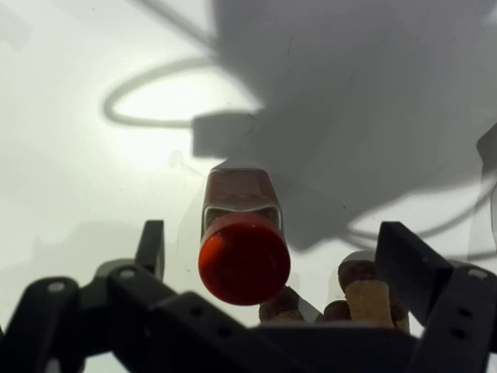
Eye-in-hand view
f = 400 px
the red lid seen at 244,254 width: 4 cm
